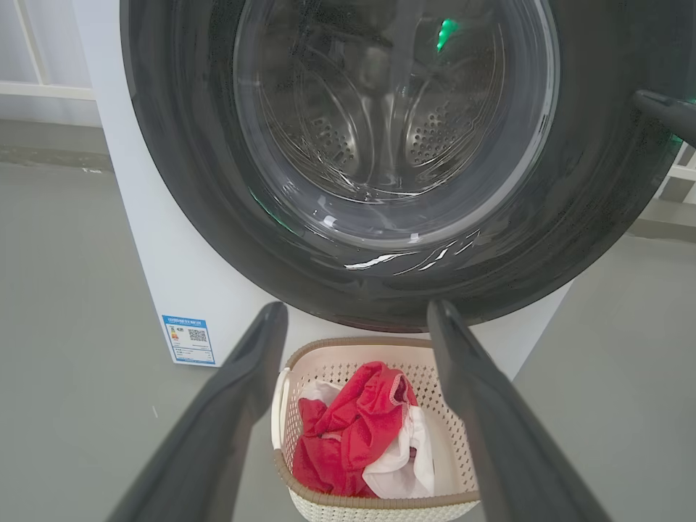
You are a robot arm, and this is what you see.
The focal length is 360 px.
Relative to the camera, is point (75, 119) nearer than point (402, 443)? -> No
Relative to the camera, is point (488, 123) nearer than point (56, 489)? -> Yes
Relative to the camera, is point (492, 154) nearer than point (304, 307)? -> Yes
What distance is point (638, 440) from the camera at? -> Approximately 59.0 cm.
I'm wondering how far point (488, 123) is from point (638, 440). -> Roughly 63.5 cm.
